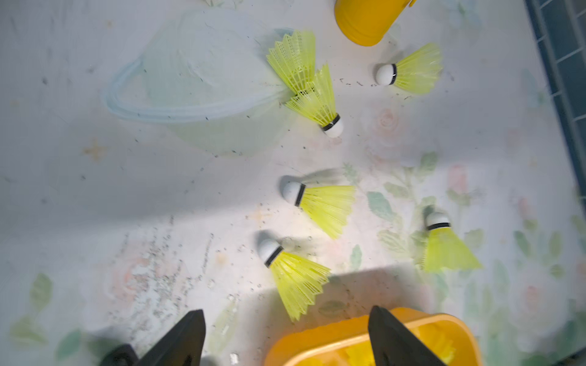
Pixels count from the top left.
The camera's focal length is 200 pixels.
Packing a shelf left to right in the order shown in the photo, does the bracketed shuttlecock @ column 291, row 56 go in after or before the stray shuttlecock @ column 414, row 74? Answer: Before
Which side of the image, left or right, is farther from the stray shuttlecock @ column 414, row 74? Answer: Left
